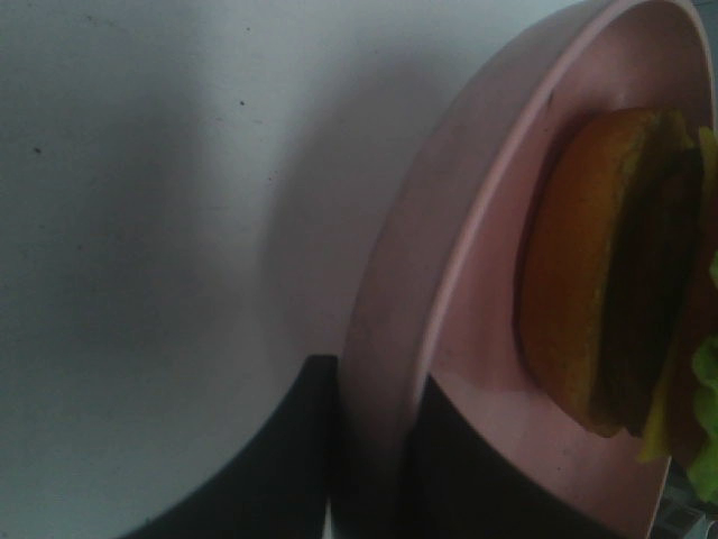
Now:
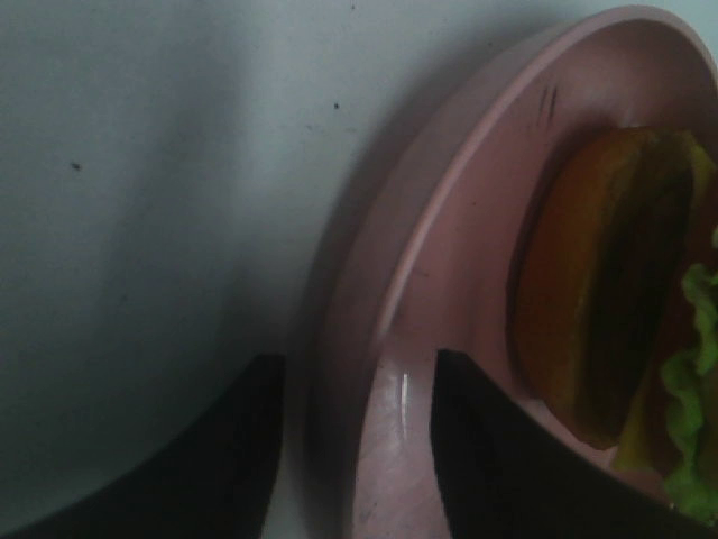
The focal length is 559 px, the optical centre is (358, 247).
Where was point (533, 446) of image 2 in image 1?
on the gripper
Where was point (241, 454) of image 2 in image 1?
on the gripper
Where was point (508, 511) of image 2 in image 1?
on the gripper
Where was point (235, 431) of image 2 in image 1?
on the gripper
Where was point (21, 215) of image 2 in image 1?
out of view
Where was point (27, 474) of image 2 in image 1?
out of view
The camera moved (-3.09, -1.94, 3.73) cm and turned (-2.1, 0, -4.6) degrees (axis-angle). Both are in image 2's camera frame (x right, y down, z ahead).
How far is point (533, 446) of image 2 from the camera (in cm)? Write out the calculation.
Match in image 1: it moves with the camera, so can't triangulate
Estimated depth: about 8.1 cm
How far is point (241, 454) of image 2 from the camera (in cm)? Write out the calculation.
Match in image 1: it moves with the camera, so can't triangulate
Estimated depth: about 8.1 cm
